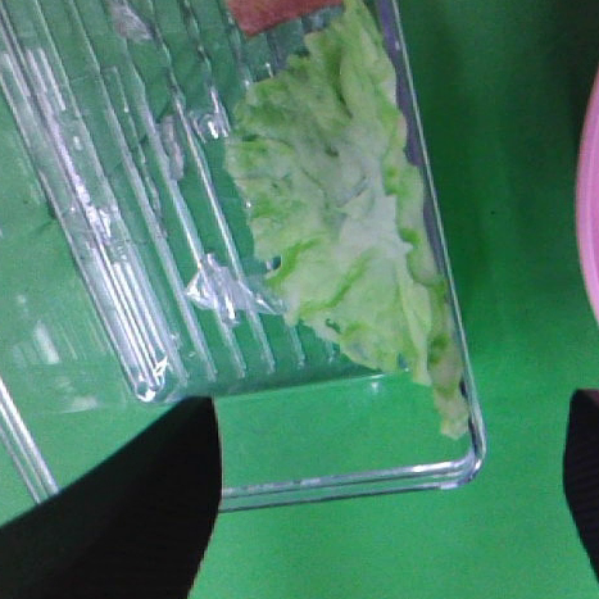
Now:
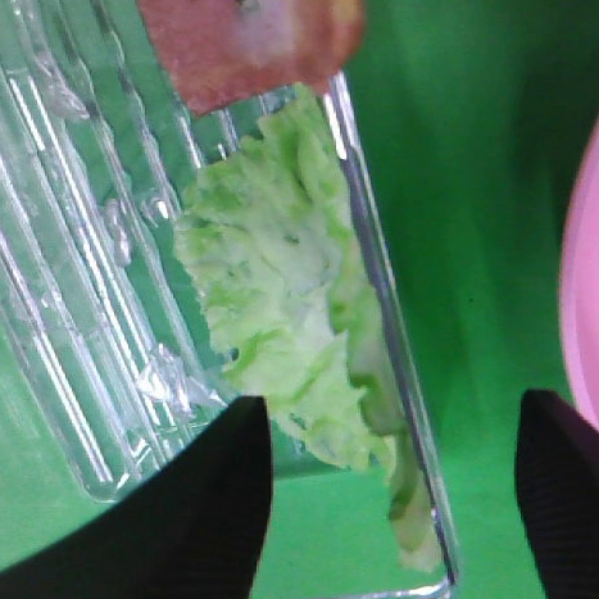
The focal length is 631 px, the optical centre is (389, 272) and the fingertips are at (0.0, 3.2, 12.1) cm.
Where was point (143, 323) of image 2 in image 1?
[192, 235]
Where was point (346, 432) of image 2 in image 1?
[377, 336]
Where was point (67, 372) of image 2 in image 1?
[122, 282]
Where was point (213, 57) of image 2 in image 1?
out of view
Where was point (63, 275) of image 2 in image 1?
[121, 189]
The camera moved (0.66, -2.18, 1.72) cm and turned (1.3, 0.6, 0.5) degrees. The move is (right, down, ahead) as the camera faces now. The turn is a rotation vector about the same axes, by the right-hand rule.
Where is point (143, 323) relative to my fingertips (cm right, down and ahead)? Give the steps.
In image 1: (192, 235)
Lens distortion: small
Corrected for the turn = (192, 235) rotated by (-1.3, -0.6, -0.5) degrees = (185, 251)
Disparity in y = 251 - 323 = -72 px
Pixels from centre = 251 - 272 = -21 px
Depth = (focal length * move down - pixels from centre * move ahead) / disparity = (631 * (-2.18) - (-21) * 1.72) / (-72) = (-1375.58 - (-36.12)) / (-72) = -1339.46 / (-72) = 18.6 cm
Right of the camera = (x - centre x) * depth / focal length = (143 - 389) * 18.6 / 631 = -7.3 cm
Down from the camera = (y - centre y) * depth / focal length = (323 - 272) * 18.6 / 631 = 1.5 cm
From the fingertips = (right, down, depth) - fingertips = (-7.3, 1.5, 18.6) - (0.0, 3.2, 12.1) = (-7.3, -1.7, 6.5) cm
Would closing now pinch that exact spot? no
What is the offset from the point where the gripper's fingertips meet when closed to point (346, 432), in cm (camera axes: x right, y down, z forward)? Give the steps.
In image 1: (377, 336)
Lens distortion: small
Corrected for the turn = (377, 336) rotated by (-1.3, -0.6, -0.5) degrees = (371, 351)
Disparity in y = 351 - 432 = -81 px
Pixels from centre = 351 - 272 = 79 px
Depth = (focal length * move down - pixels from centre * move ahead) / disparity = (631 * (-2.18) - 79 * 1.72) / (-81) = (-1375.58 - 135.88) / (-81) = -1511.46 / (-81) = 18.7 cm
Right of the camera = (x - centre x) * depth / focal length = (346 - 389) * 18.7 / 631 = -1.3 cm
Down from the camera = (y - centre y) * depth / focal length = (432 - 272) * 18.7 / 631 = 4.7 cm
From the fingertips = (right, down, depth) - fingertips = (-1.3, 4.7, 18.7) - (0.0, 3.2, 12.1) = (-1.3, 1.5, 6.6) cm
Would closing now pinch that exact spot? no
